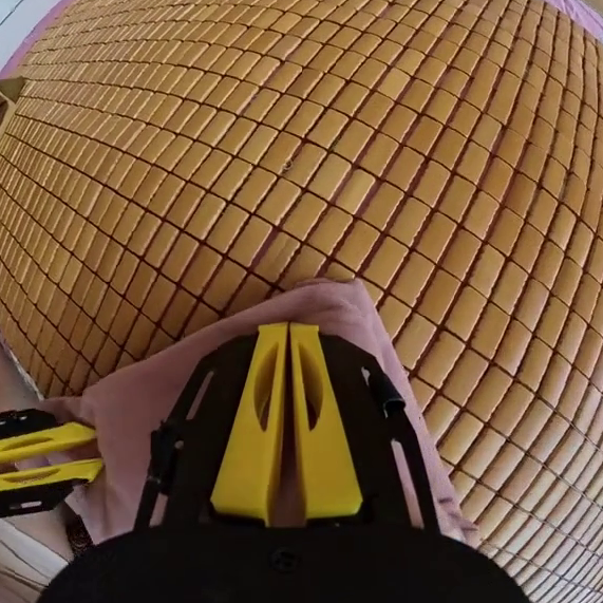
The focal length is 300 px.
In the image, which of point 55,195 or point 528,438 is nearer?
point 528,438

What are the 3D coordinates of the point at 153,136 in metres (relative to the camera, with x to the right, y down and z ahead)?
(-0.154, -0.179, 0.270)

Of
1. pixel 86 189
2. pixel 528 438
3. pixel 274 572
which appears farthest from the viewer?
pixel 86 189

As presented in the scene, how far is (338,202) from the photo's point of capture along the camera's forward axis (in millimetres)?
237

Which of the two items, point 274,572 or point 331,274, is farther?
point 331,274

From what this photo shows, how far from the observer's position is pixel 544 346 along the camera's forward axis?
0.20m

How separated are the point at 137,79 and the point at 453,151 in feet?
1.22

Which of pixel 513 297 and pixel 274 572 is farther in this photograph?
pixel 513 297

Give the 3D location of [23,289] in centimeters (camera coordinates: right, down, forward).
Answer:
(-35.0, -2.3, 27.7)

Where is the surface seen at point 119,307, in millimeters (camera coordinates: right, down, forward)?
(-171, 3, 250)

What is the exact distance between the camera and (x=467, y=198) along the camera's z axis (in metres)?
0.23

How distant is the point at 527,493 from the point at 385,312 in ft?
0.71

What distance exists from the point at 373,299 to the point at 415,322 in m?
0.04

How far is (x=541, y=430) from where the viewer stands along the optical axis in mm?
195

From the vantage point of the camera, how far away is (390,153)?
237mm

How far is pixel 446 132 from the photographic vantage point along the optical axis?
0.23m

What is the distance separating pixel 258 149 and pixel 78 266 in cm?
21.9

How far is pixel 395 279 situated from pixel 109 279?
261 millimetres

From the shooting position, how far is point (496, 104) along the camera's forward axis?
22.7 centimetres

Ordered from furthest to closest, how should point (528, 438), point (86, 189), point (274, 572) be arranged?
point (86, 189) > point (528, 438) > point (274, 572)

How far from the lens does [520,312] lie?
0.21m

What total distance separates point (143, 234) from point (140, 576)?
0.27 m

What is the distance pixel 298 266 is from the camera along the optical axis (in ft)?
0.77
